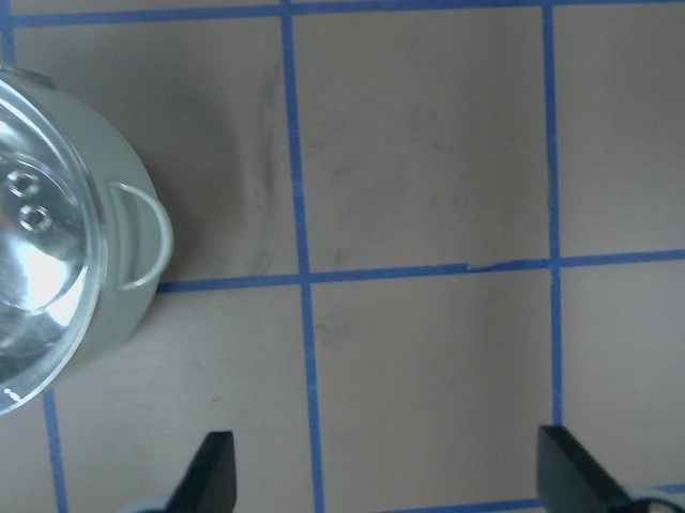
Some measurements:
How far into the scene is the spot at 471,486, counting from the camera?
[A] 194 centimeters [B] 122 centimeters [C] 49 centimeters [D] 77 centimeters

C

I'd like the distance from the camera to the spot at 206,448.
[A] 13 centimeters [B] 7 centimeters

A

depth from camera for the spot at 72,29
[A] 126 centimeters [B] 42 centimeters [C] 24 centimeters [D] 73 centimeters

B

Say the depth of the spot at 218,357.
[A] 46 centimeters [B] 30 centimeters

A

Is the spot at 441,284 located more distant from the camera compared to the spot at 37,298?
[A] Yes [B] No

A

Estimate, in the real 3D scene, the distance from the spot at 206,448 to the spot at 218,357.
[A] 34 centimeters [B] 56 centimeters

A

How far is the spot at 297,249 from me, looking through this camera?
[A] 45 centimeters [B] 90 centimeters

A

